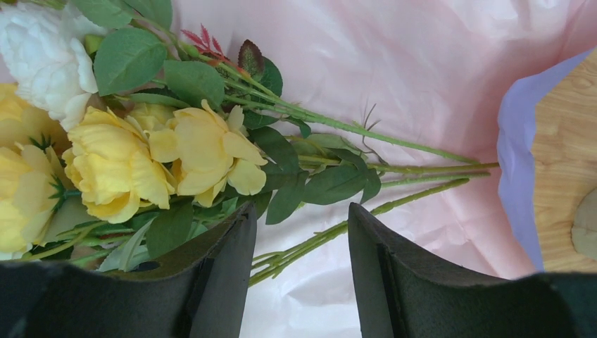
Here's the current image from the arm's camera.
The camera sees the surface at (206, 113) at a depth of 0.17 metres.
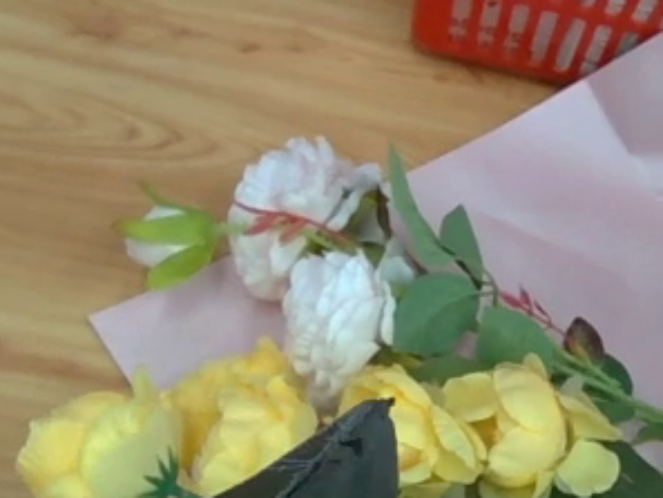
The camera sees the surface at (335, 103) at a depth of 0.50 metres.
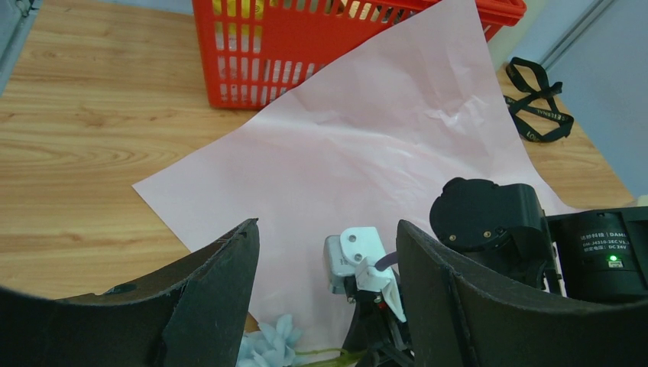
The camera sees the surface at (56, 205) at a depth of 0.37 metres.
